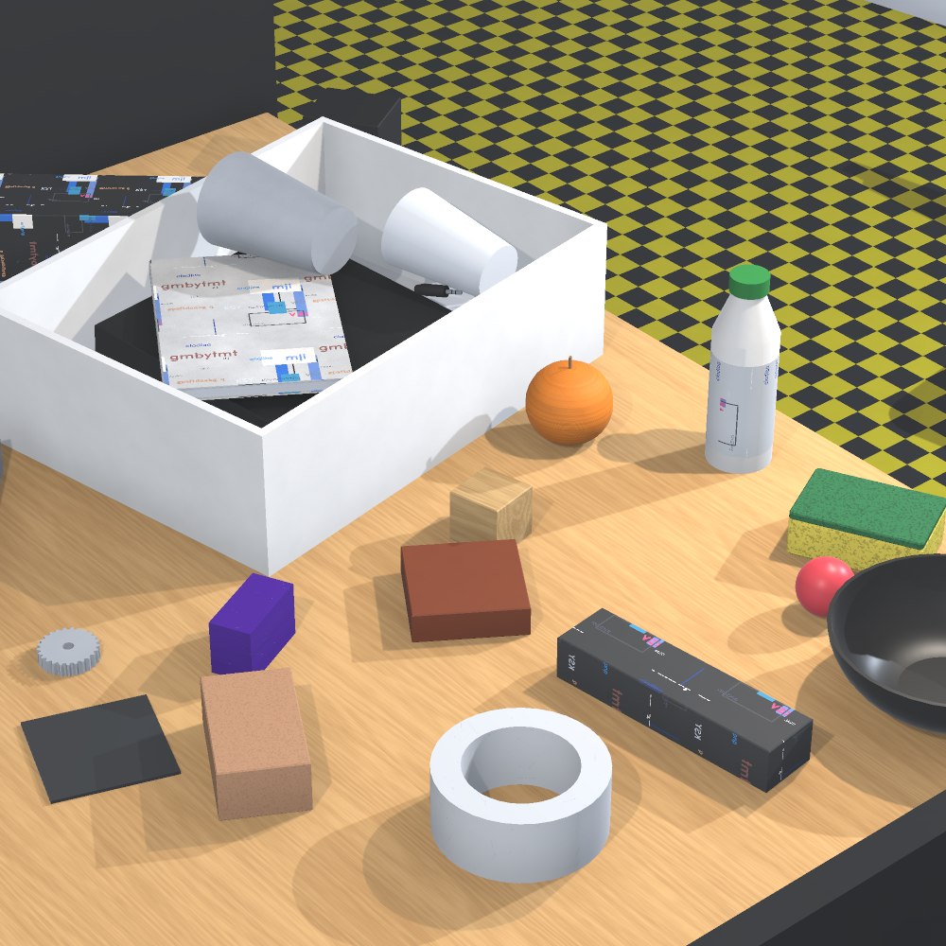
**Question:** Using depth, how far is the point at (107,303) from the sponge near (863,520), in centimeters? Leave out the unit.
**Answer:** 63

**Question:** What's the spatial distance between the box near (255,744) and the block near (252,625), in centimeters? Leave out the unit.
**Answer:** 12

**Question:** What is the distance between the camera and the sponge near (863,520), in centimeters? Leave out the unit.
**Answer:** 200

